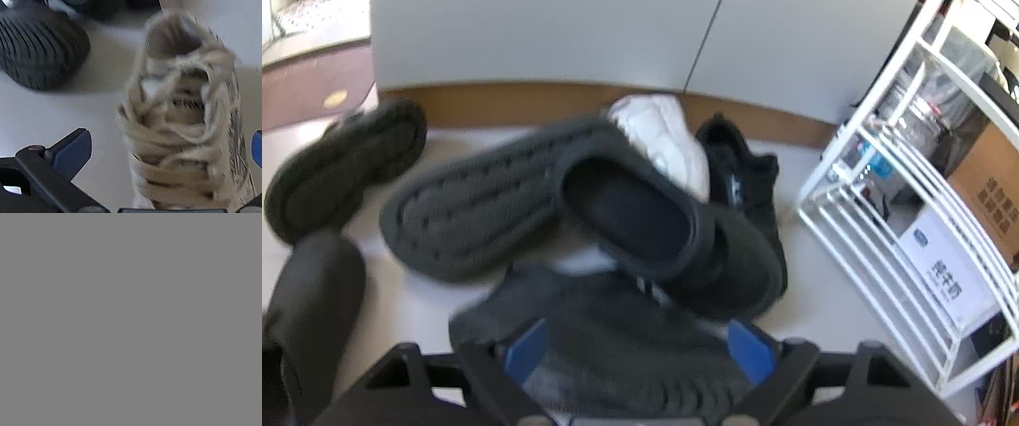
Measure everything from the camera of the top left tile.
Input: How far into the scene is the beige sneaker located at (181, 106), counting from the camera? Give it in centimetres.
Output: It's about 17.2 cm away.
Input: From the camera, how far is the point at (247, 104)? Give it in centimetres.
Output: 27.6 cm.
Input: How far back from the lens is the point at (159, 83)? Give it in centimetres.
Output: That's 17.4 cm.
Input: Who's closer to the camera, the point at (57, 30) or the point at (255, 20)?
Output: The point at (57, 30) is nearer.
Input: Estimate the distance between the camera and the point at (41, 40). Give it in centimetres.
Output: It's 30.1 cm away.
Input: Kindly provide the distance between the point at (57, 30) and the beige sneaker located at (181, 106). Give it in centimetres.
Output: About 18.4 cm apart.
